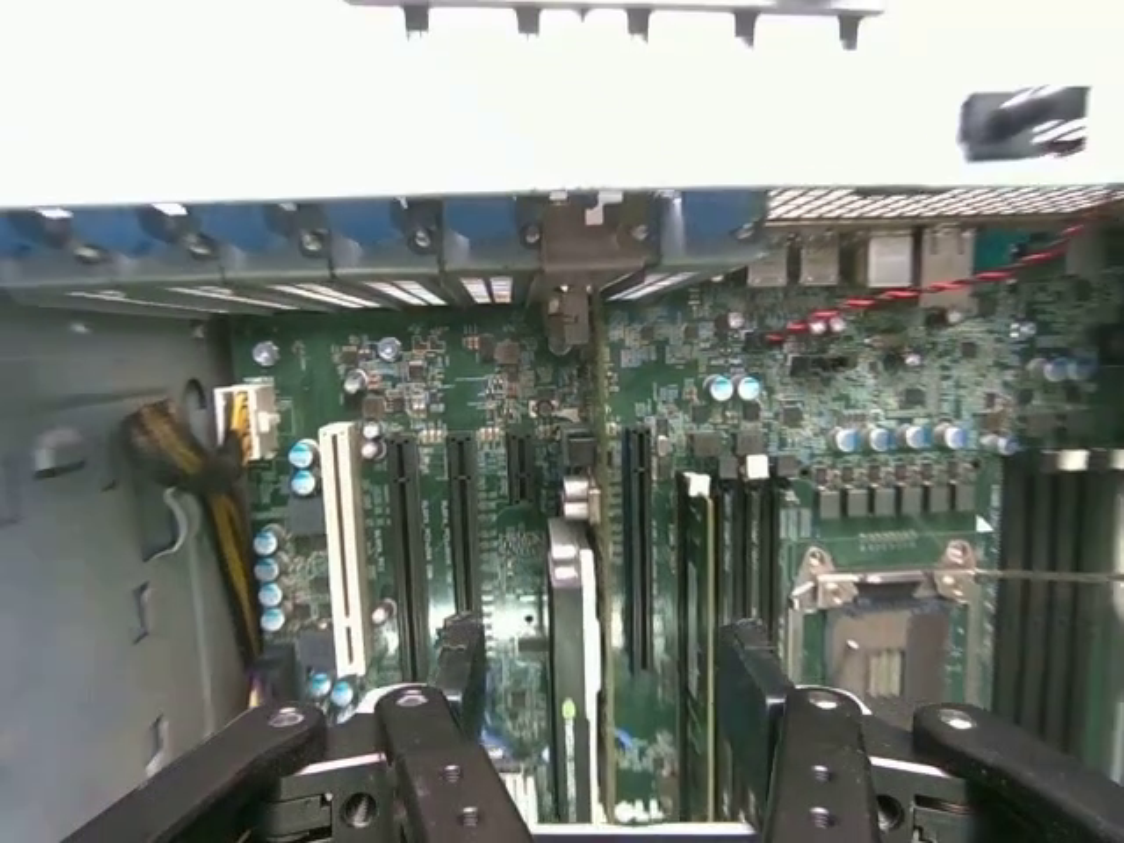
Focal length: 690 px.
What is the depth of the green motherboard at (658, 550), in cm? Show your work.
Real size ≈ 26.8 cm
Opposite edges: (273, 587), (997, 519)
Apparent size = sqrt((997 - 273)^2 + (587 - 519)^2) = 727 px
Depth = focal length * real size / apparent size = 690 * 26.8 / 727 = 25.4 cm
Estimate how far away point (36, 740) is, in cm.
14.2
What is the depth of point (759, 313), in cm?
24.4
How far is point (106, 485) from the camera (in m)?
0.17
